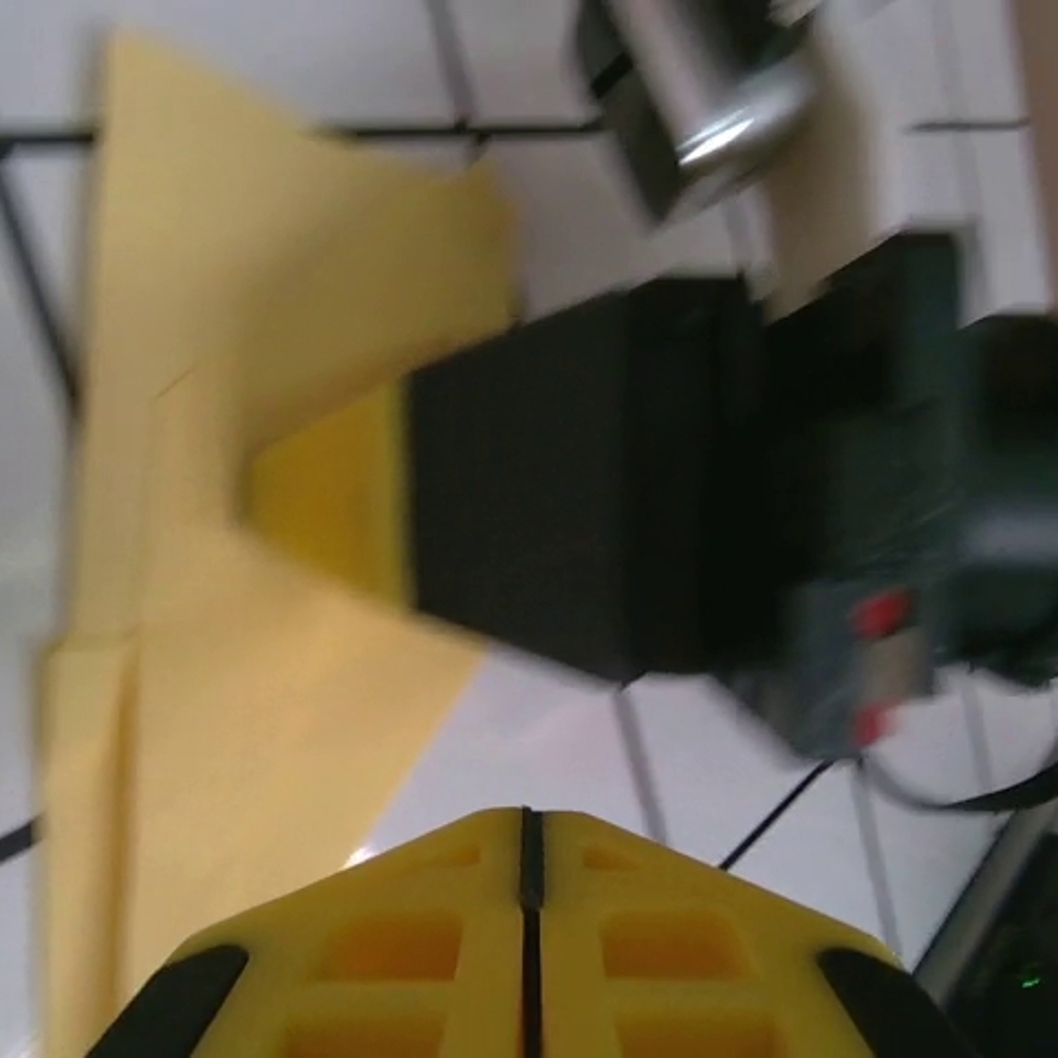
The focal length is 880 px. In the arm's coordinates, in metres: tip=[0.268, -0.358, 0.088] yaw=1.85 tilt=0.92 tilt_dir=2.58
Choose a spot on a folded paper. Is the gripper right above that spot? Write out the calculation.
Folded paper: at (241, 664)
Going straight down, the gripper lands at: (218, 768)
Error right in the image ≈ 0.004 m
Error up in the image ≈ 0.018 m
Image right, in the arm's axes = (cos(yaw), sin(yaw)) = (cos(1.85), sin(1.85)) = (-0.276, 0.961)
Image up, in the arm's axes = (-sin(yaw), cos(yaw)) = (-0.961, -0.276)
Move = error right * image right + error up * image up = 0.004 * (-0.276, 0.961) + 0.018 * (-0.961, -0.276) = (-0.018, -0.001) m
Goal = tip + move = (0.268, -0.358) + (-0.018, -0.001) = (0.250, -0.359) m
Length of the move = sqrt((-0.018)^2 + (-0.001)^2) = 0.018 m
Lined up (within 0.02 m)? 0.018 < 0.02, so yes
